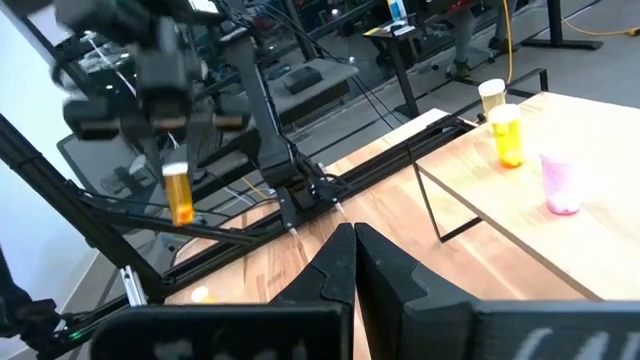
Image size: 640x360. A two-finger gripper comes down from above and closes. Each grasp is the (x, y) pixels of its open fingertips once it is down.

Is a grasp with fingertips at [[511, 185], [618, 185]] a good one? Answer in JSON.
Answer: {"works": true}

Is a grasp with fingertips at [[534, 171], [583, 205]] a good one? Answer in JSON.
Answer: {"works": true}

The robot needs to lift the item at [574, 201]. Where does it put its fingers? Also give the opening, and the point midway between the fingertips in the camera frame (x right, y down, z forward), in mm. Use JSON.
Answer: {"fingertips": [[526, 189], [598, 184]], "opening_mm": 46, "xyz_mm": [183, 6, 253]}

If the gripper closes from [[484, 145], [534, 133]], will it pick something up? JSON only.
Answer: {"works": true}

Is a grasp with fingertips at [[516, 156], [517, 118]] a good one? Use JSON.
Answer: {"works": true}

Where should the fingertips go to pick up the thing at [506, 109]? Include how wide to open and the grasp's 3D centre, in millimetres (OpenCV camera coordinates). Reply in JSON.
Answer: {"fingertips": [[481, 143], [535, 133]], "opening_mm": 50, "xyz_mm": [187, -43, 334]}

